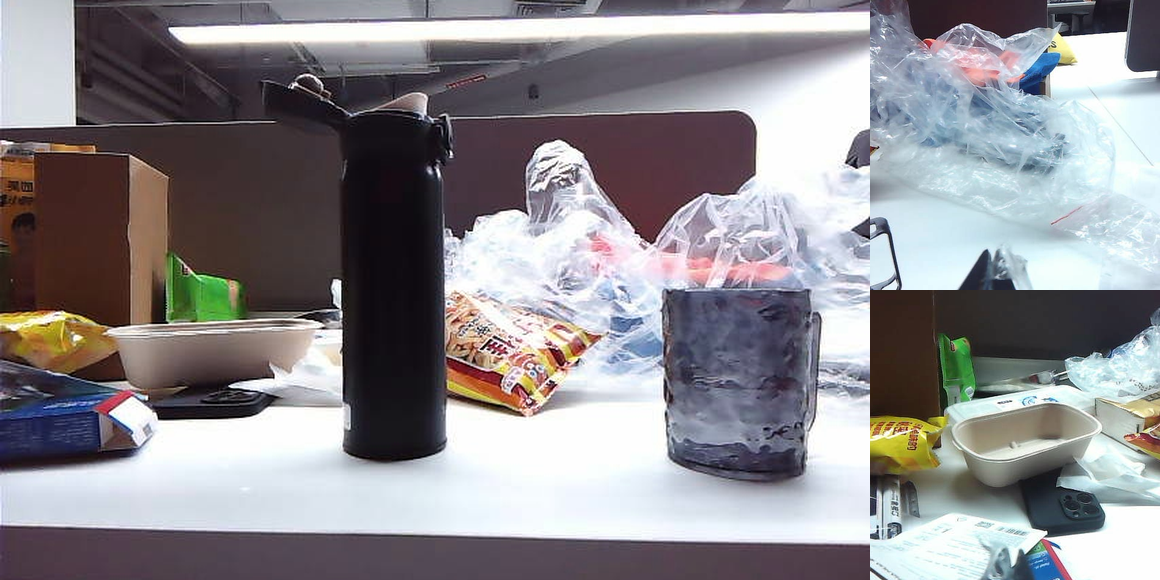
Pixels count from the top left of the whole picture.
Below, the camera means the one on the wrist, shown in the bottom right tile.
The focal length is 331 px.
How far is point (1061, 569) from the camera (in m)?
0.261
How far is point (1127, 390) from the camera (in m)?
0.556
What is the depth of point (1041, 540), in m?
0.288
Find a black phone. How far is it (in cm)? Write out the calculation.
Pixel: (1060, 508)
Opposite edges: (1026, 513), (1094, 496)
Apparent size = sqrt((1094 - 1026)**2 + (513 - 496)**2) = 70 px
Real size ~ 7.9 cm
Depth = focal length * real size / apparent size = 331 * 7.9 / 70 = 37.4 cm
